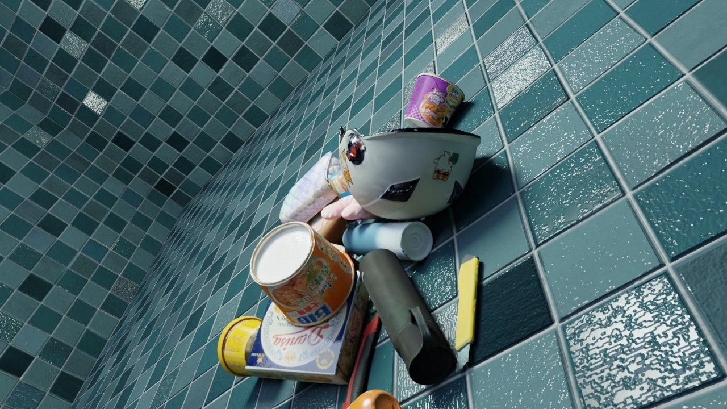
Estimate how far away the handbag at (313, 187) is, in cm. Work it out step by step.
Opposite edges: (339, 162), (280, 221)
Physical span parallel to the image plane ~ 20.4 cm
Apparent span = sqrt((339 - 280)**2 + (221 - 162)**2) = 83 px
Focal length ~ 520 px
Depth = focal length * physical span / apparent span = 520 * 20.4 / 83 = 127.8 cm
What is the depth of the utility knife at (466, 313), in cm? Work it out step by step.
Opposite edges: (469, 255), (462, 369)
Physical span parallel to the image plane ~ 14.9 cm
Apparent span = sqrt((469 - 462)**2 + (369 - 255)**2) = 114 px
Depth = focal length * physical span / apparent span = 520 * 14.9 / 114 = 68.0 cm
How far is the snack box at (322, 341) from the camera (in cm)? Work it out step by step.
Opposite edges: (247, 370), (361, 273)
Physical span parallel to the image plane ~ 25.1 cm
Apparent span = sqrt((361 - 247)**2 + (370 - 273)**2) = 150 px
Depth = focal length * physical span / apparent span = 520 * 25.1 / 150 = 87.0 cm
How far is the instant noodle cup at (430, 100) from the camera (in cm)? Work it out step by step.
Opposite edges: (432, 73), (413, 127)
Physical span parallel to the image plane ~ 11.9 cm
Apparent span = sqrt((432 - 413)**2 + (127 - 73)**2) = 57 px
Depth = focal length * physical span / apparent span = 520 * 11.9 / 57 = 108.6 cm
